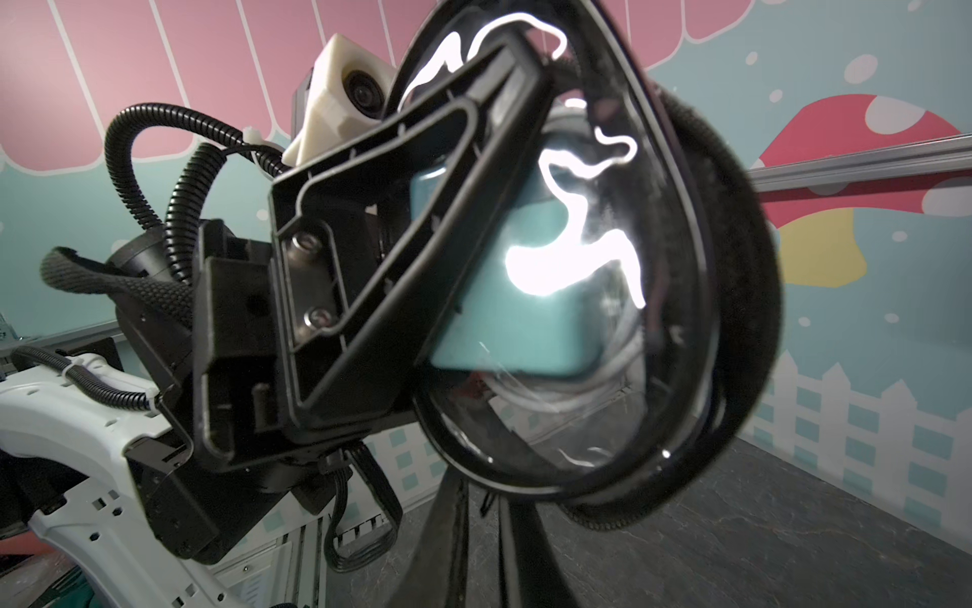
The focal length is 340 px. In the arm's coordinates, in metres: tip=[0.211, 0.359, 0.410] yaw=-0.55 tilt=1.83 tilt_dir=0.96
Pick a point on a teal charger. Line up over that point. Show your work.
Teal charger: pixel (515, 315)
Going straight down, the gripper lands at: (480, 488)
Offset right in the picture: about 0.017 m
Offset up in the picture: about -0.016 m (measured parallel to the ground, though from here the point appears above the landing spot)
Picture right, in the arm's axes = (cos(yaw), sin(yaw)) = (cos(-0.55), sin(-0.55)) = (0.853, -0.523)
Picture up, in the arm's axes = (-sin(yaw), cos(yaw)) = (0.523, 0.853)
Move = offset right * picture right + offset up * picture up = 0.017 * (0.853, -0.523) + (-0.016) * (0.523, 0.853) = (0.006, -0.023) m
Target = tip + move = (0.211, 0.359) + (0.006, -0.023) = (0.217, 0.336) m
Distance to move = sqrt(0.006^2 + (-0.023)^2) = 0.024 m
Lined up before the move (within 0.02 m)? 0.024 >= 0.02, so no
